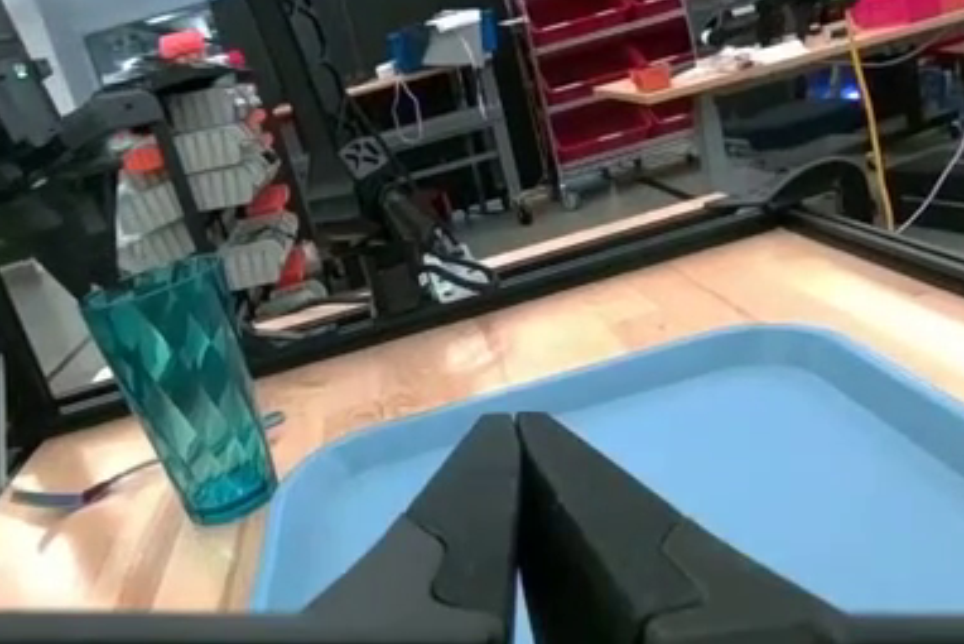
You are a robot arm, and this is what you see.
In a left-to-right mirrored copy of this picture, which half holds the part of the tray at (861,481): left or right?
Answer:
Left
Someone who gets it wrong says the cup is on which side of the gripper in the camera view, left or right?
Answer:
Right
